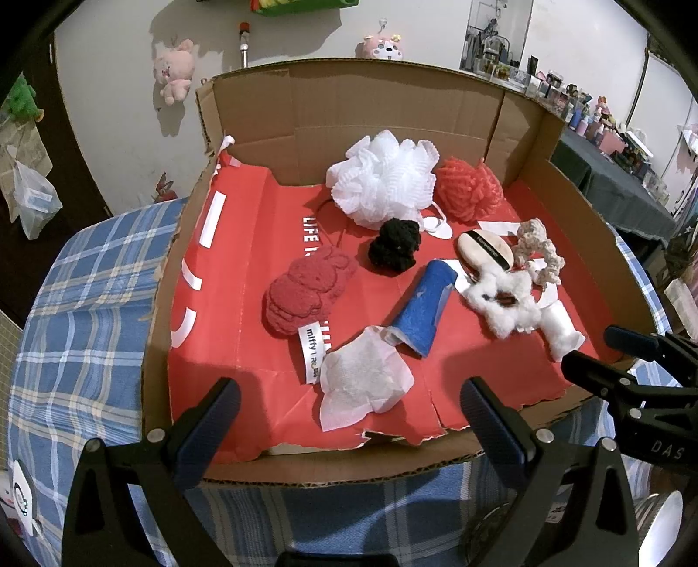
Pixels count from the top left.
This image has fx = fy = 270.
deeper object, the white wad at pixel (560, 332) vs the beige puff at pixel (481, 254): beige puff
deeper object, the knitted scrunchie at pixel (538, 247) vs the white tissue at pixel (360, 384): knitted scrunchie
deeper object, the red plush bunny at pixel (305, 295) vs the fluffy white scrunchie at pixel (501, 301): fluffy white scrunchie
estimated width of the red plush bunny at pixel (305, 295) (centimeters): 3.9
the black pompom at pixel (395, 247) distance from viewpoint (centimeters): 18.2
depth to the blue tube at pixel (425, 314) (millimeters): 167
